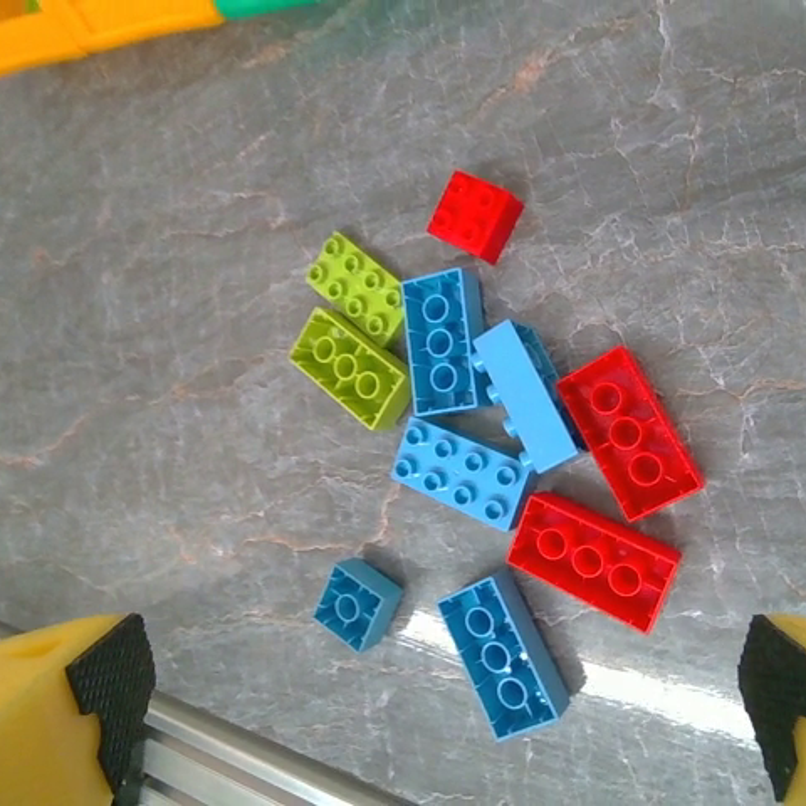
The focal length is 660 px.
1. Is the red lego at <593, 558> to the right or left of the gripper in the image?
right
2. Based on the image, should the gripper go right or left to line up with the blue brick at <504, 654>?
right
